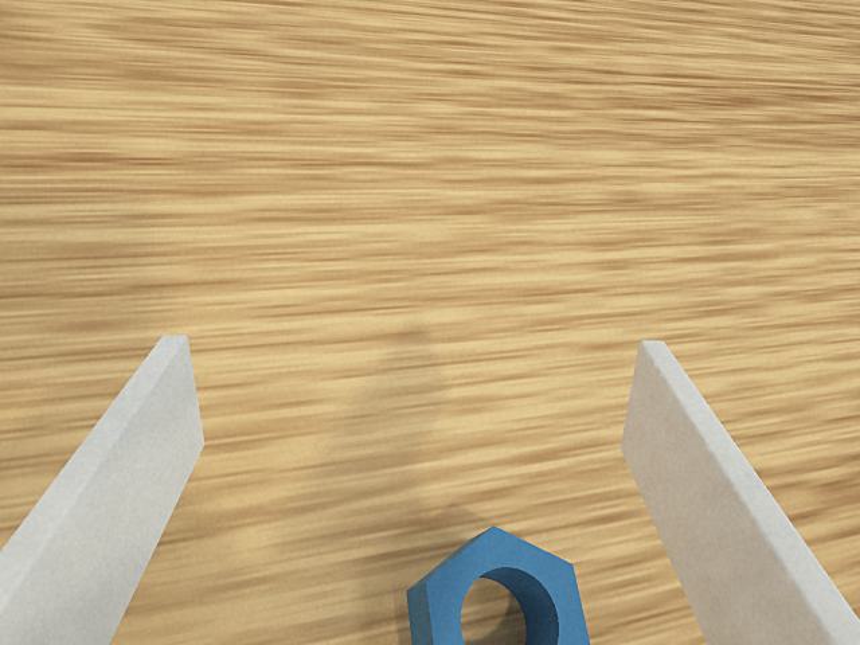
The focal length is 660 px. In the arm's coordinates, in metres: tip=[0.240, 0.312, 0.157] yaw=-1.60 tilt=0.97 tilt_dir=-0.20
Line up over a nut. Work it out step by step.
Nut: pixel (511, 569)
Going straight down, the gripper lands at: (351, 489)
Error right in the picture ≈ 0.032 m
Error up in the picture ≈ -0.018 m
Picture right, in the arm's axes = (cos(yaw), sin(yaw)) = (cos(-1.60), sin(-1.60)) = (-0.029, -1.000)
Picture up, in the arm's axes = (-sin(yaw), cos(yaw)) = (1.000, -0.029)
Move = error right * picture right + error up * picture up = 0.032 * (-0.029, -1.000) + (-0.018) * (1.000, -0.029) = (-0.019, -0.031) m
Target = tip + move = (0.240, 0.312) + (-0.019, -0.031) = (0.221, 0.281) m
Distance to move = sqrt((-0.019)^2 + (-0.031)^2) = 0.036 m
Lined up already (within 0.02 m)? 0.036 >= 0.02, so no
